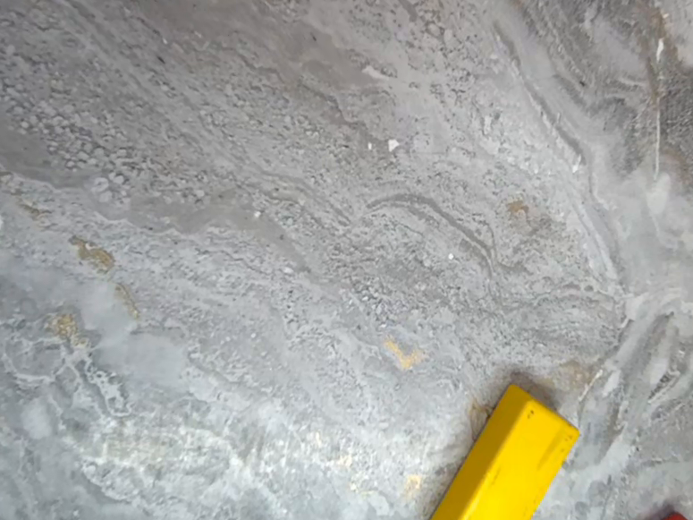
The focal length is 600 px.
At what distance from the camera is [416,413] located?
0.213m

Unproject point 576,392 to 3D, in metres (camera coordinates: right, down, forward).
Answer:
(0.092, 0.049, 0.231)

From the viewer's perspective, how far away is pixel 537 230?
20.9cm

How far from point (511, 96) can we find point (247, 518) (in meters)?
0.154

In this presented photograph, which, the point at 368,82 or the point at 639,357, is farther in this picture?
the point at 639,357

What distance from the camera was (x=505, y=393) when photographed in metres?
0.219

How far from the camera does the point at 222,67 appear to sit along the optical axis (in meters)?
0.171

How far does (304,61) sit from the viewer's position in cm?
17.5

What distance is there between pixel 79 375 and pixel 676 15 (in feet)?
0.741

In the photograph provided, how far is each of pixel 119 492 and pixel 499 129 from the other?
0.507ft

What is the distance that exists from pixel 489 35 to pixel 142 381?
0.143 m

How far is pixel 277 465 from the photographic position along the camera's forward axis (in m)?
0.204

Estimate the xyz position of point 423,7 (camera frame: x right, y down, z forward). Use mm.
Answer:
(24, -73, 180)

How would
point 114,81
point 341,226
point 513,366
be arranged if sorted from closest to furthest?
point 114,81
point 341,226
point 513,366

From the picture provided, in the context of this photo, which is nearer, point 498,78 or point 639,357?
point 498,78

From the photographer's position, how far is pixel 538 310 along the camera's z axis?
21.7cm

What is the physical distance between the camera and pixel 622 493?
25.2 cm

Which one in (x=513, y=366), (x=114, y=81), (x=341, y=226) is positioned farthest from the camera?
(x=513, y=366)

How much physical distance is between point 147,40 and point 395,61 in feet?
0.224

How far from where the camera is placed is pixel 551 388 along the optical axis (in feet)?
0.746

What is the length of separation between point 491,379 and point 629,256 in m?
0.072

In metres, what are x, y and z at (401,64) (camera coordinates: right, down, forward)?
(0.017, -0.056, 0.183)

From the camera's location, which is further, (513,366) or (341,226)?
(513,366)
